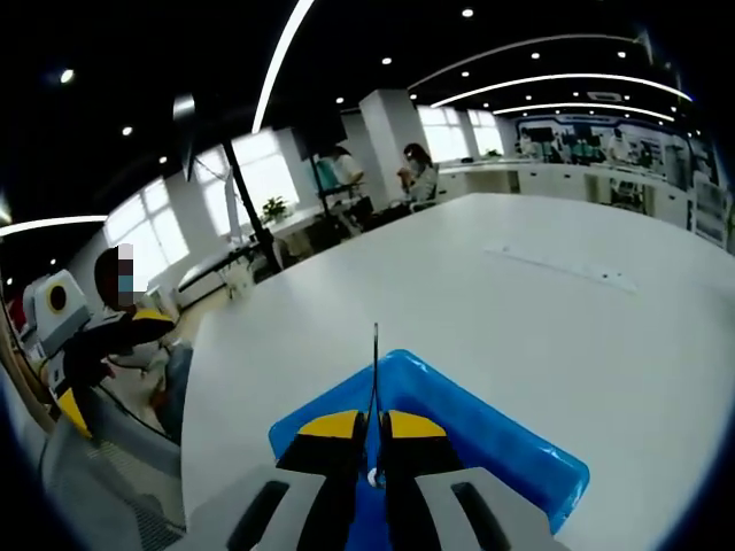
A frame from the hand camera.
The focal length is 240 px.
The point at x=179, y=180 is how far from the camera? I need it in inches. 108.0in
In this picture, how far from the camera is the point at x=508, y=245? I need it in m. 0.418m
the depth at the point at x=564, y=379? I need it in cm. 15.4cm
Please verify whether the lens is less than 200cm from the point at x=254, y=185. No
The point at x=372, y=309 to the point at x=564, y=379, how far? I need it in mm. 268mm
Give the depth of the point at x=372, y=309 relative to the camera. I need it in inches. 14.0in
